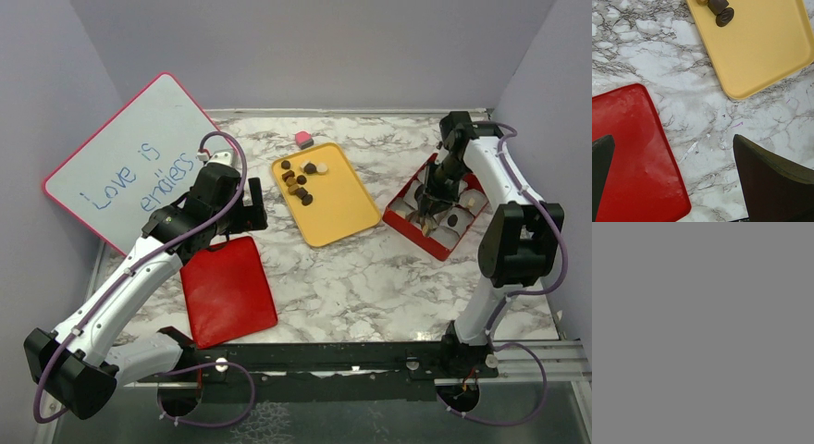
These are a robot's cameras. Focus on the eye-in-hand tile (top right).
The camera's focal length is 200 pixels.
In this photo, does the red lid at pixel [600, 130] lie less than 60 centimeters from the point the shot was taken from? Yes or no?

yes

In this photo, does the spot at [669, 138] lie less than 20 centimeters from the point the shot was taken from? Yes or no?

no

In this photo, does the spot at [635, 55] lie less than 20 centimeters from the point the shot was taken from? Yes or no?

no

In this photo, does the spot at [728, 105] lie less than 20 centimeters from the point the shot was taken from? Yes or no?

no

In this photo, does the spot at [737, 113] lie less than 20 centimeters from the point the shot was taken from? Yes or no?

no

